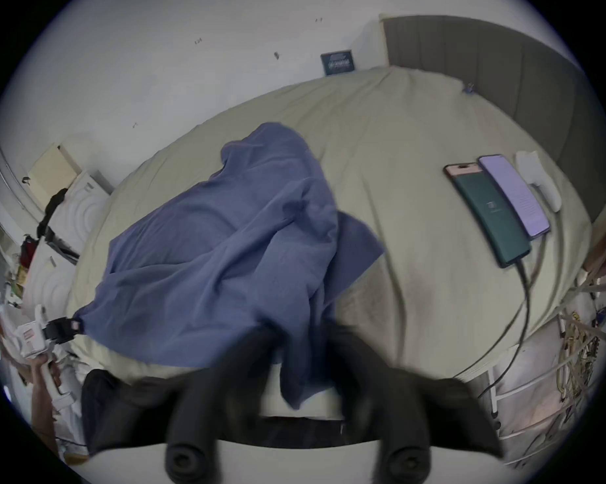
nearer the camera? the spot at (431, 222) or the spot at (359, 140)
spot at (431, 222)
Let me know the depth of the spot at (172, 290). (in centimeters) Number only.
21
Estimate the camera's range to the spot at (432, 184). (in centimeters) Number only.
20
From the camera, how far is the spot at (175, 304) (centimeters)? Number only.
20
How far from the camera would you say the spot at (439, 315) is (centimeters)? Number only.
13
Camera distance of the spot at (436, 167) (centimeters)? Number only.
21
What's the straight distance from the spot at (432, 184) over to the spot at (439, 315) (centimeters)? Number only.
16
